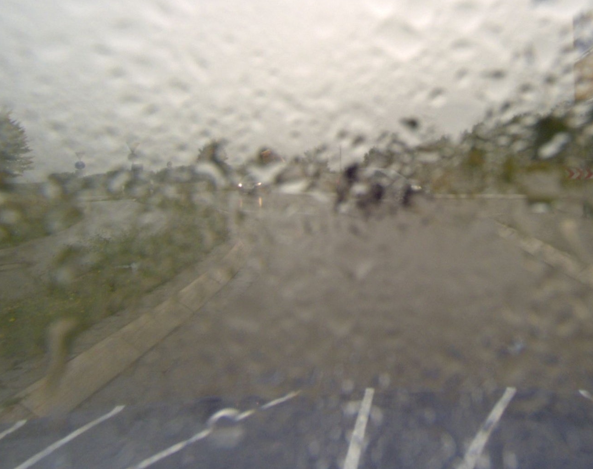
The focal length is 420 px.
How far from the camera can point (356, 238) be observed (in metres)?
9.65

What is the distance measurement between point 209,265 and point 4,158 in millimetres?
27153

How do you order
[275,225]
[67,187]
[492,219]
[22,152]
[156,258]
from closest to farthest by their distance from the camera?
[156,258] → [492,219] → [275,225] → [22,152] → [67,187]

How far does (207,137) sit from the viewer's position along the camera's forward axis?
161 feet

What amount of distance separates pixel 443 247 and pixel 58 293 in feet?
19.9

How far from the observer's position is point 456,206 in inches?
573

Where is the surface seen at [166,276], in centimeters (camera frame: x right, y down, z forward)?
(-180, 56, 668)

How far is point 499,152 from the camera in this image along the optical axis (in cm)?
2638

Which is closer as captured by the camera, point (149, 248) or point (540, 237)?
point (149, 248)

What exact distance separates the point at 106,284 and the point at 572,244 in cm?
716

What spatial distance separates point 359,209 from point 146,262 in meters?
9.76

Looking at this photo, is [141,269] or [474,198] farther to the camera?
[474,198]

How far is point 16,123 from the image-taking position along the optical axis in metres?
28.4

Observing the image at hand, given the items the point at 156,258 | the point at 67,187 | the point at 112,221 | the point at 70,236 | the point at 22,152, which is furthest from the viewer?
the point at 67,187

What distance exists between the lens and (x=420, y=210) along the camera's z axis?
547 inches

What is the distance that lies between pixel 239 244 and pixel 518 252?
5568 millimetres

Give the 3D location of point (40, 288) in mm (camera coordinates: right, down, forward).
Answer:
(-3040, 611, 5927)

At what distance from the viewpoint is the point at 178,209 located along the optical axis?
1521cm

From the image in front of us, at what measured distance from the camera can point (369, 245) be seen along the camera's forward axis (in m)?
8.70

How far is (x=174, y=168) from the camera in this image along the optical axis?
145 feet

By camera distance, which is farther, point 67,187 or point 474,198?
point 67,187

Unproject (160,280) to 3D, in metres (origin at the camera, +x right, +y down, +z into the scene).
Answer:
(-1.78, 0.58, 6.31)

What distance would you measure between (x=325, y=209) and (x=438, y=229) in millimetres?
6872
